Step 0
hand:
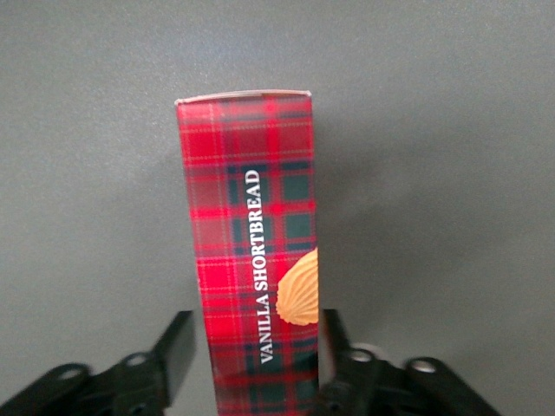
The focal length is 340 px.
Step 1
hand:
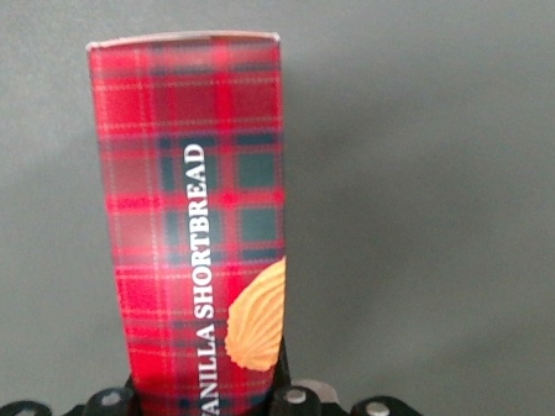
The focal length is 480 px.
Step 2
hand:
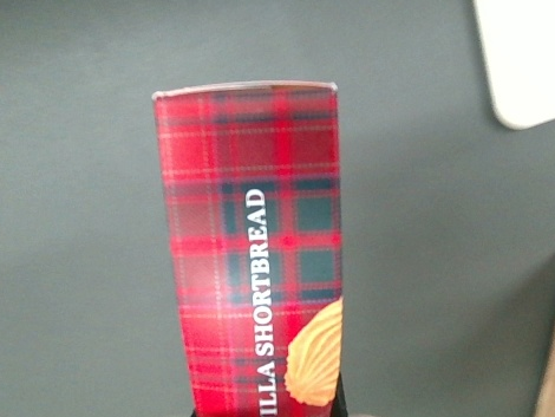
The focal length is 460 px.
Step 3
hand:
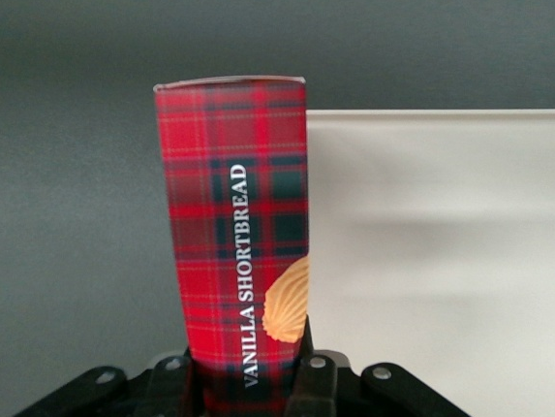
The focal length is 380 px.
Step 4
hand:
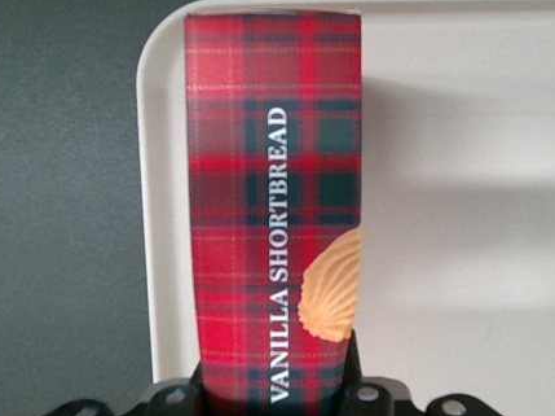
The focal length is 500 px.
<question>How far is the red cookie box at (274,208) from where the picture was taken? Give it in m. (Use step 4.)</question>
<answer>0.115m.</answer>
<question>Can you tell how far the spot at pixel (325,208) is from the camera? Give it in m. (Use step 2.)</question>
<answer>0.105m.</answer>
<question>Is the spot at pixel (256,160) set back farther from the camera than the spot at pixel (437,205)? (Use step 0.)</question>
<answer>No.</answer>
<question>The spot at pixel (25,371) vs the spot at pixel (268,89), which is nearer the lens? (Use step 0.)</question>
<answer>The spot at pixel (268,89).</answer>
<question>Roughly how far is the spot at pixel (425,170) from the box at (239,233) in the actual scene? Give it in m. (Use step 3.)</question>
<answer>0.194m.</answer>
